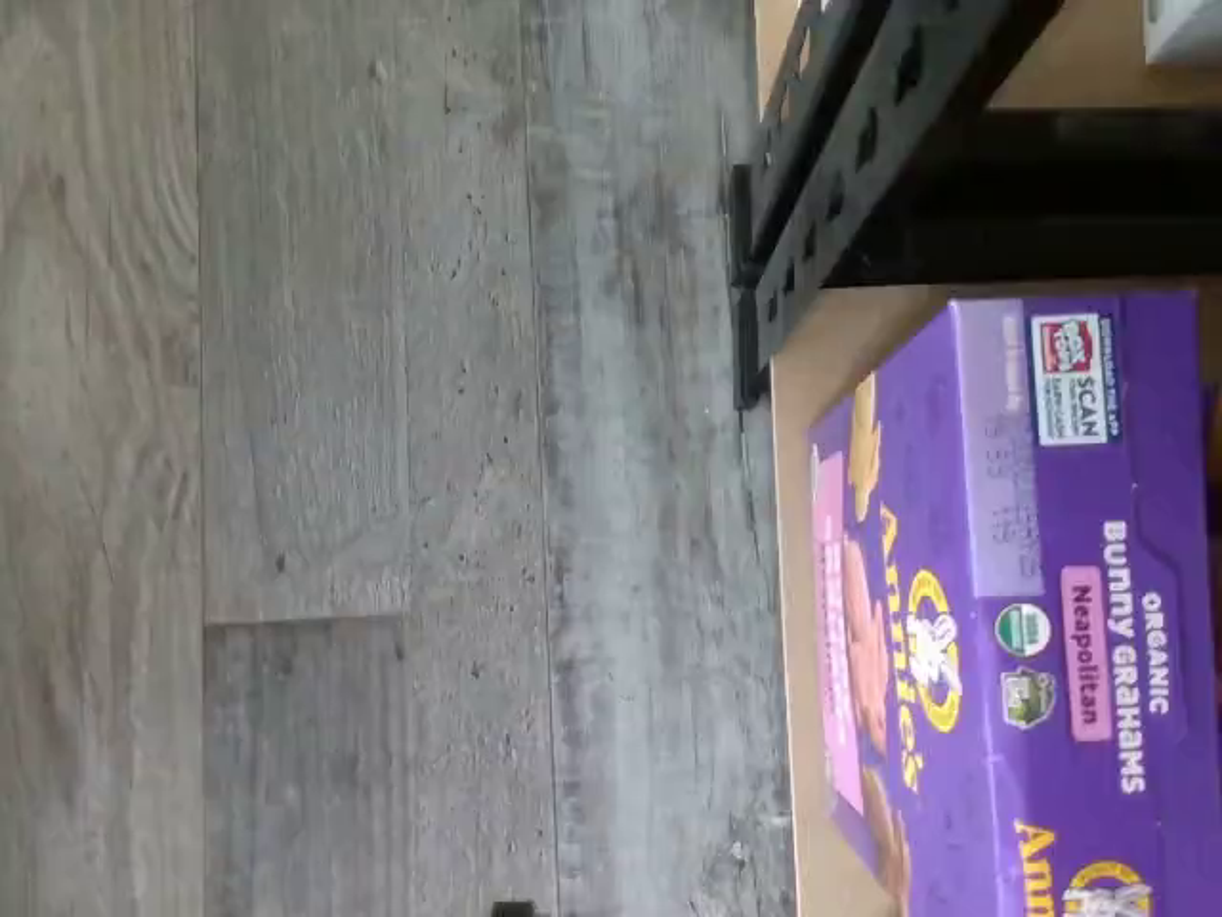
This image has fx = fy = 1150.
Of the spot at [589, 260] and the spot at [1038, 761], the spot at [589, 260] is lower.
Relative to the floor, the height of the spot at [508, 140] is 0.0 inches.
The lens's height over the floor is 19.2 inches.
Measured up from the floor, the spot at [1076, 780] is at 10.8 inches.
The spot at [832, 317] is 2.9 inches above the floor.
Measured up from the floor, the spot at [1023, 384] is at 10.8 inches.
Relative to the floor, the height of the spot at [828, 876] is 2.8 inches.
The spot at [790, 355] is 2.9 inches above the floor.
